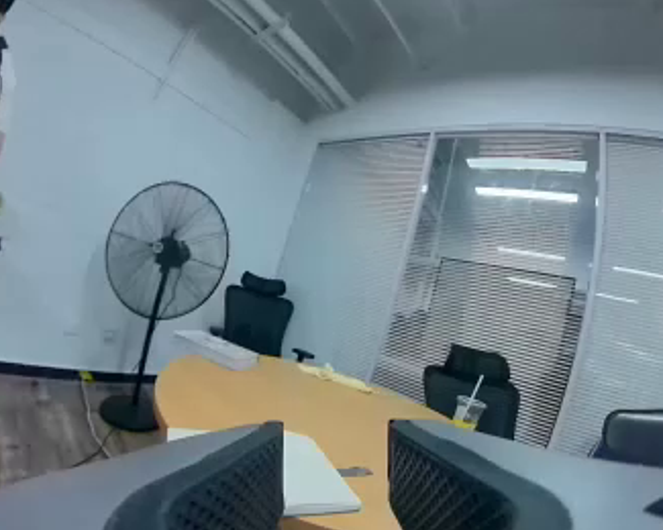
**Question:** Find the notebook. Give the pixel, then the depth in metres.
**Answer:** (315, 475), 0.45 m

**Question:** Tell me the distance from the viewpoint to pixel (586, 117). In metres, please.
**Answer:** 1.43 m

